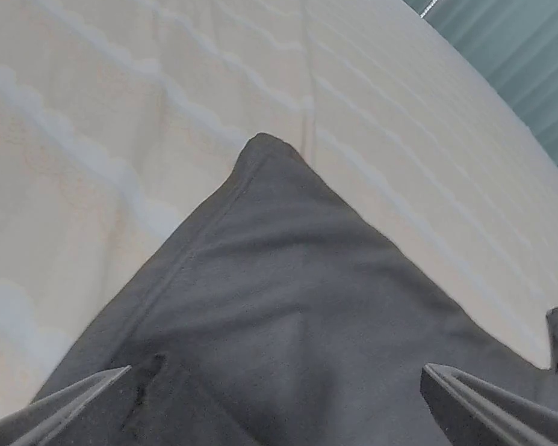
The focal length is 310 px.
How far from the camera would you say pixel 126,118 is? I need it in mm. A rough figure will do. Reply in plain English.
The range from the camera to pixel 126,118 is 164 millimeters.
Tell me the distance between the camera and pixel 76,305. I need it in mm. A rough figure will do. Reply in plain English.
Relative to the camera, pixel 76,305 sits at a depth of 110 millimeters.
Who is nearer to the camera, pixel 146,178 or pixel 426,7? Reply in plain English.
Looking at pixel 146,178 and pixel 426,7, what sits nearer the lens is pixel 146,178.
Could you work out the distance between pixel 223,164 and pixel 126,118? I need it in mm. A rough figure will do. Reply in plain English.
The actual distance between pixel 223,164 and pixel 126,118 is close to 63 millimeters.
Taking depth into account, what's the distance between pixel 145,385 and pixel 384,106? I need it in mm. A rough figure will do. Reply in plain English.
The distance separating pixel 145,385 and pixel 384,106 is roughly 340 millimeters.
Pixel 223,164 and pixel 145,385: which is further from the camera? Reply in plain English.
As for pixel 223,164 and pixel 145,385, the farther away is pixel 223,164.
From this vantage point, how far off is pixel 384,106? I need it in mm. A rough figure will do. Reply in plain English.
The camera's distance to pixel 384,106 comes out to 328 millimeters.
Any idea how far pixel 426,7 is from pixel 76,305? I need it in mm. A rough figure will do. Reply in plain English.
The real-world distance between pixel 426,7 and pixel 76,305 is approximately 1549 millimeters.
